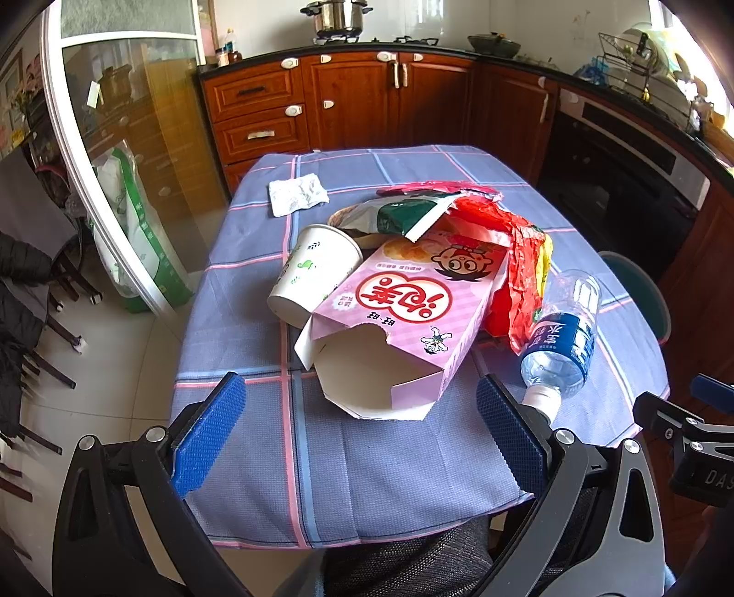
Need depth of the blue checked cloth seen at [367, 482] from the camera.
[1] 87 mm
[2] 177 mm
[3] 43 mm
[2] 177 mm
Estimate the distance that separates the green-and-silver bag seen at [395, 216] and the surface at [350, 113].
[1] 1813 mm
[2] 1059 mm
[2] 1059 mm
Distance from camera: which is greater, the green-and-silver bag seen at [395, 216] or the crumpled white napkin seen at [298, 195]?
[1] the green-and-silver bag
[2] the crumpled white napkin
[2] the crumpled white napkin
